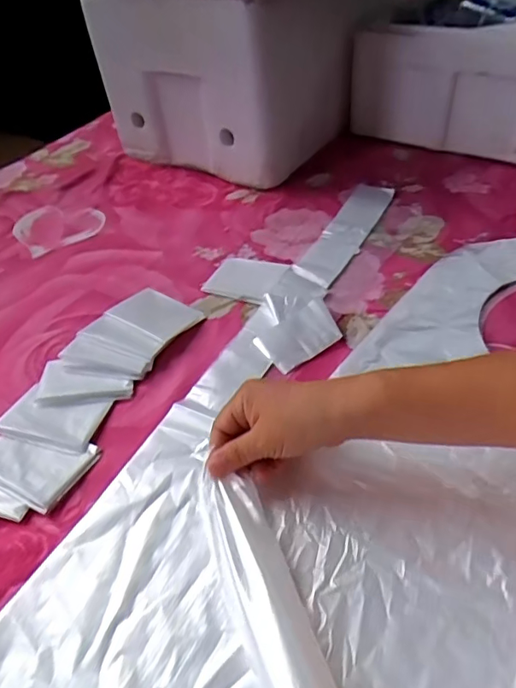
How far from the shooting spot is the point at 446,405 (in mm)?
334

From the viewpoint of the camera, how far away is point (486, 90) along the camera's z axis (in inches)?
27.39

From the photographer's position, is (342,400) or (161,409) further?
(161,409)

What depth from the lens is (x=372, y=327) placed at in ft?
1.663

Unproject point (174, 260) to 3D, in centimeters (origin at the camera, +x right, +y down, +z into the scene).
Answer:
(-9.7, -9.7, 60.9)

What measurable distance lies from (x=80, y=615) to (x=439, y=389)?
0.274 meters

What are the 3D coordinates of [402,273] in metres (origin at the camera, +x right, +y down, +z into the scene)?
(0.157, -0.076, 0.564)

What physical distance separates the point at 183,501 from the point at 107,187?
1.699ft

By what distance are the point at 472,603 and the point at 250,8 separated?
0.591 meters

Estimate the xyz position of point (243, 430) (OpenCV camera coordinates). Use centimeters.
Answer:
(-1.1, 6.4, 38.5)

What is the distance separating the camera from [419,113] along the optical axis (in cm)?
78.2

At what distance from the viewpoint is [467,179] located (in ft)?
2.255

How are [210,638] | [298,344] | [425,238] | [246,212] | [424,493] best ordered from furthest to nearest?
[246,212], [425,238], [298,344], [424,493], [210,638]

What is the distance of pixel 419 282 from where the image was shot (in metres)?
0.541

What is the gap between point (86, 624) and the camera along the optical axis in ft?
1.096

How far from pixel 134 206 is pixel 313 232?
25.2 cm

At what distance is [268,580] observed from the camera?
12.71 inches

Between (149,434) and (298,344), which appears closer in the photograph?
(149,434)

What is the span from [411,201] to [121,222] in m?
0.373

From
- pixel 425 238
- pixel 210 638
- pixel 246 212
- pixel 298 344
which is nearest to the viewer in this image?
pixel 210 638

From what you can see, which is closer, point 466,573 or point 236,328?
point 466,573

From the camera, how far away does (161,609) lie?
33.7 cm

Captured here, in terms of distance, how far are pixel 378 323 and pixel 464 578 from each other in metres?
0.240
